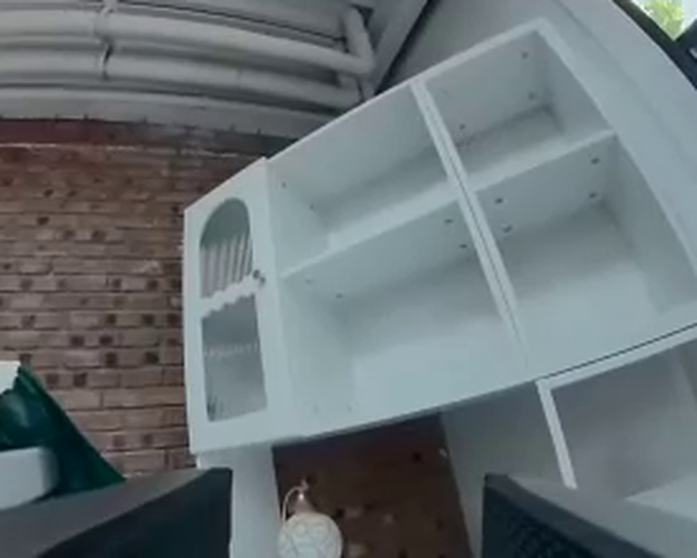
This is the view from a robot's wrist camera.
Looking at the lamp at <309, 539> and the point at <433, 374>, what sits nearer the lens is the lamp at <309, 539>.
